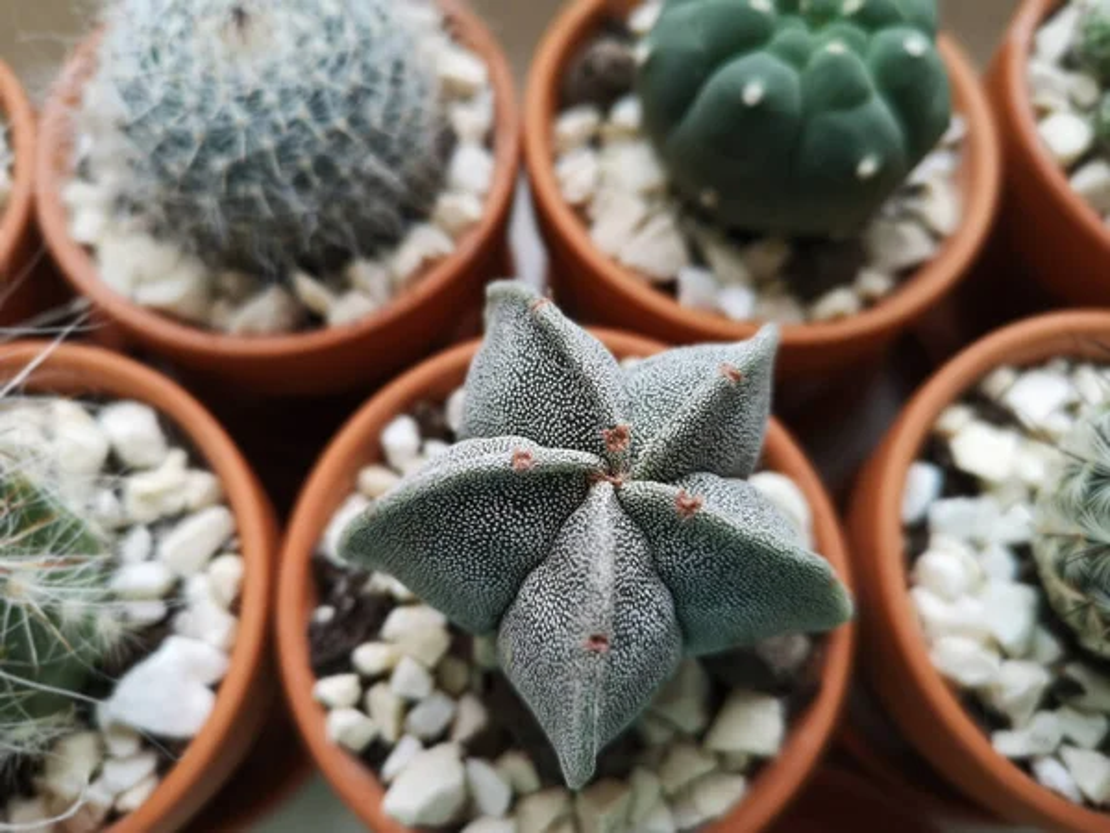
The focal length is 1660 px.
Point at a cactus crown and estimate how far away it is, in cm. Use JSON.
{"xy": [602, 519], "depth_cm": 13.7}
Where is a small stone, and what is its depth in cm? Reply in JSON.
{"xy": [428, 789], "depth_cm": 16.4}
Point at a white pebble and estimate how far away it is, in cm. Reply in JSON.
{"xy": [134, 434], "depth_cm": 18.2}
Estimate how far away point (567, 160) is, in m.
0.204
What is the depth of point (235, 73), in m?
0.175
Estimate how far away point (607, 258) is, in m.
0.196
